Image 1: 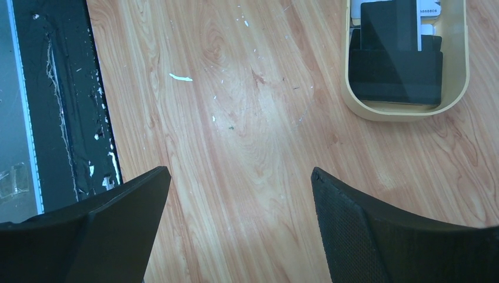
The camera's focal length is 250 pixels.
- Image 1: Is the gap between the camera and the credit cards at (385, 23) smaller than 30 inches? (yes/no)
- yes
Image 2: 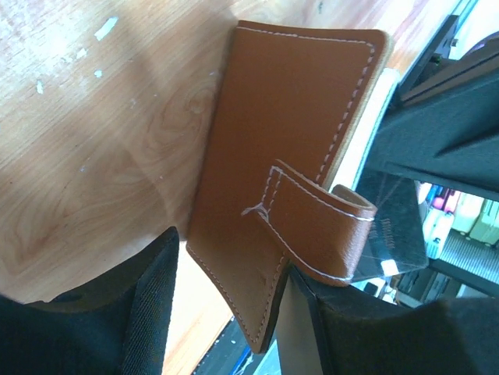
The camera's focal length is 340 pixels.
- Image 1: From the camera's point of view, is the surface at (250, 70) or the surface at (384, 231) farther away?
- the surface at (250, 70)
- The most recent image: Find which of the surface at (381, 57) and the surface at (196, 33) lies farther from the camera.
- the surface at (196, 33)
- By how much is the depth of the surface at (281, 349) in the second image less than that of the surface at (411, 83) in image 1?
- 5.3 inches
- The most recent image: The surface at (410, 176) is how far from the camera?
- about 5.5 inches
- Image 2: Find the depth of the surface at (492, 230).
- about 142.2 inches
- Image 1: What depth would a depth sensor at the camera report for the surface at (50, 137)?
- about 13.7 inches
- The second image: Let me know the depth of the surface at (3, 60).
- about 3.1 inches
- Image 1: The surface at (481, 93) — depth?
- about 9.9 inches
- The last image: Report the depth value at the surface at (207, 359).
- about 9.7 inches
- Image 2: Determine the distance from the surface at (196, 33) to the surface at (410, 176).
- about 3.9 inches
